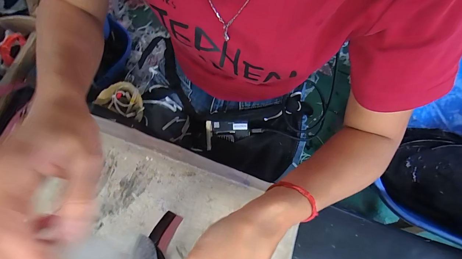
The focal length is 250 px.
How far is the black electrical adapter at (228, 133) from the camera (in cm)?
42.8
